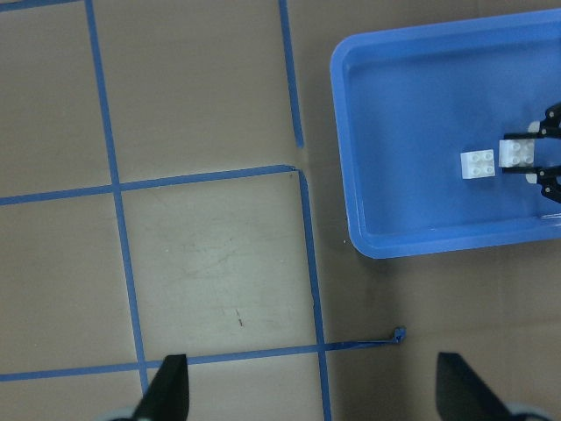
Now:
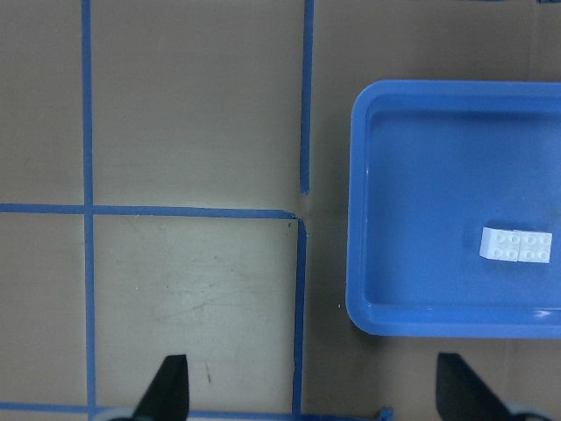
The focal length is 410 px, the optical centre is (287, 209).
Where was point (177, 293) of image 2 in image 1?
[202, 250]
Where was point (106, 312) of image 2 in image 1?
[143, 276]
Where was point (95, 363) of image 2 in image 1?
[139, 322]
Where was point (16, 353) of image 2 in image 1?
[70, 323]
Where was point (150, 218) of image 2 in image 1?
[170, 188]
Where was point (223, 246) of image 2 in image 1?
[236, 202]
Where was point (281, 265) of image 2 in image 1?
[289, 212]
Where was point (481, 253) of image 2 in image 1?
[463, 176]
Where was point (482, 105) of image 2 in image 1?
[442, 46]
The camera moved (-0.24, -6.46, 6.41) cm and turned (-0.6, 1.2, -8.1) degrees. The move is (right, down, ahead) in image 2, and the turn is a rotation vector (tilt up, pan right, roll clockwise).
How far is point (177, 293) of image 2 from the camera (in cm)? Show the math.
Same point in image 1: (202, 250)
Lens distortion: small
Corrected for the turn = (202, 250) rotated by (0.6, -1.2, 8.1) degrees = (188, 233)
Disparity in y = 233 - 293 = -60 px
Pixels from centre = 233 - 209 = 24 px
Depth = (focal length * move down - pixels from centre * move ahead) / disparity = (410 * (-6.46) - 24 * 6.41) / (-60) = (-2648.6 - 153.84) / (-60) = -2802.44 / (-60) = 46.7 cm
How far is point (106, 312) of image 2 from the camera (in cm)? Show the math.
Same point in image 1: (143, 276)
Lens distortion: small
Corrected for the turn = (143, 276) rotated by (0.6, -1.2, 8.1) degrees = (126, 250)
Disparity in y = 250 - 312 = -62 px
Pixels from centre = 250 - 209 = 41 px
Depth = (focal length * move down - pixels from centre * move ahead) / disparity = (410 * (-6.46) - 41 * 6.41) / (-62) = (-2648.6 - 262.81) / (-62) = -2911.41 / (-62) = 47.0 cm
